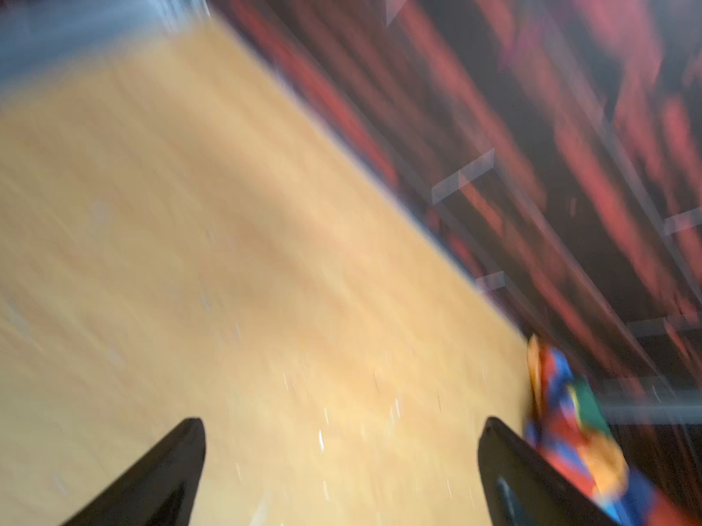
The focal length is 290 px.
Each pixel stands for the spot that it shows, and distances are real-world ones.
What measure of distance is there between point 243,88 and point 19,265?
0.961 feet

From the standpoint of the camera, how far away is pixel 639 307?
0.556 meters

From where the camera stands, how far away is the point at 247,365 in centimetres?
26.0

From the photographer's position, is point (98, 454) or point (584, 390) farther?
point (584, 390)

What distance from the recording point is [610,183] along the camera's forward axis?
42.1 centimetres

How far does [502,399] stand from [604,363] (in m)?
0.373

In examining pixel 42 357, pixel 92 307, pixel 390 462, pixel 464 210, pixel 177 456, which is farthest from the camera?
pixel 464 210

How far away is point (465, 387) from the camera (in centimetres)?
45.7

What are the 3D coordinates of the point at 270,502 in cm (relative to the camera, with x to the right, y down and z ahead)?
(-6.6, 18.3, 23.5)

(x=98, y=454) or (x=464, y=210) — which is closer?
(x=98, y=454)

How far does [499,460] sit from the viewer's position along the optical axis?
8.4cm

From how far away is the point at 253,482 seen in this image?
231 millimetres

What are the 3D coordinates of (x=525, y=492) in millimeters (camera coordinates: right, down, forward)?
(42, 52, 72)

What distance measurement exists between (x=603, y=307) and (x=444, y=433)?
16.60 inches

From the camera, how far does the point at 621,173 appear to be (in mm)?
408

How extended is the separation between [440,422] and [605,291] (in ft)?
1.324

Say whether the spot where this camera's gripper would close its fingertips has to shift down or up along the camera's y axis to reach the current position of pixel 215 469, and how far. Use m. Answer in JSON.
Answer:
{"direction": "down", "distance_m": 0.095}

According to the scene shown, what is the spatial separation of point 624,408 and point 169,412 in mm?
1004

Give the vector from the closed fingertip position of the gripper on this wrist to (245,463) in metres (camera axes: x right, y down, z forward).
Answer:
(-0.081, 0.099, 0.139)

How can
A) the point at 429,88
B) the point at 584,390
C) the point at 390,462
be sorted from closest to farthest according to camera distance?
the point at 390,462 < the point at 429,88 < the point at 584,390

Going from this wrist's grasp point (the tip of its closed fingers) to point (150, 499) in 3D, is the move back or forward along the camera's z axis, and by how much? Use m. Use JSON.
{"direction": "back", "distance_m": 0.027}

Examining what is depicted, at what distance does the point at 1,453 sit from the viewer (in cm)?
15.5

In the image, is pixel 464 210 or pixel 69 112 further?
pixel 464 210

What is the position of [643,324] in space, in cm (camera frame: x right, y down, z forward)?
(55.4, 10.9, 58.3)

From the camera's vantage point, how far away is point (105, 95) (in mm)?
259

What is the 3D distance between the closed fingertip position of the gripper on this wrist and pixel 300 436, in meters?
0.205

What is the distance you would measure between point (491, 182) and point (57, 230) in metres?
0.513
